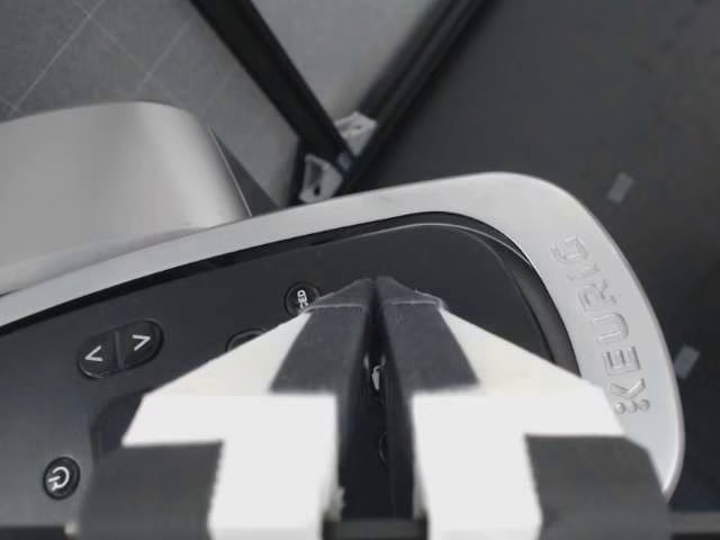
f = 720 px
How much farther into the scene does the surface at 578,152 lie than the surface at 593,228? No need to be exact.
31 cm.
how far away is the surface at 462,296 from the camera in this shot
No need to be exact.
17 cm.
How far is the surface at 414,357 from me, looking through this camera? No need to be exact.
8 cm.
